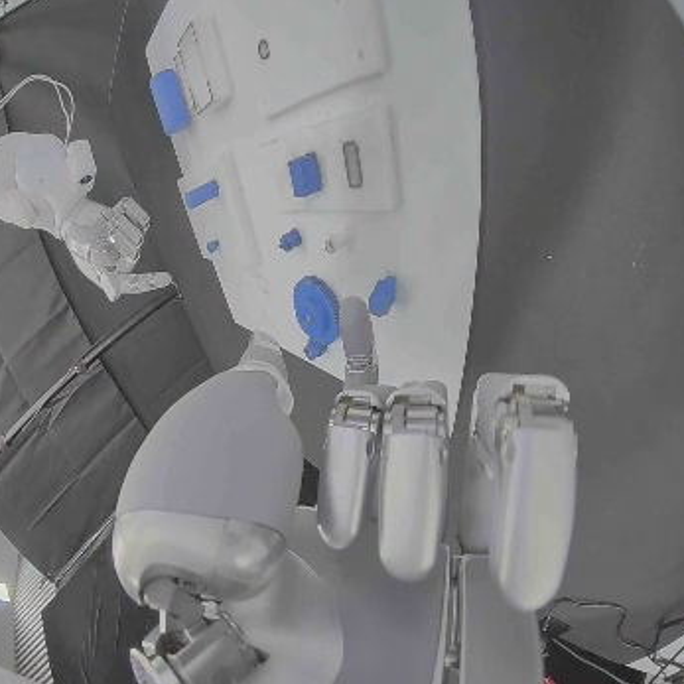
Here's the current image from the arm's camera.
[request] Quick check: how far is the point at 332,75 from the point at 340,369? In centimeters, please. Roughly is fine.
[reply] Roughly 22 centimeters.
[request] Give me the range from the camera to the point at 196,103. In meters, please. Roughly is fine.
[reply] Close to 0.20 meters.
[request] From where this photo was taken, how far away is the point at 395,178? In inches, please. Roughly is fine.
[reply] It's roughly 6 inches from the lens.
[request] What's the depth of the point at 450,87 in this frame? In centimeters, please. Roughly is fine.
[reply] I'd say 11 centimeters.
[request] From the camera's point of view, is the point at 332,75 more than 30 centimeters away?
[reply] no
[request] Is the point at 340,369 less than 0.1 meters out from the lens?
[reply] no
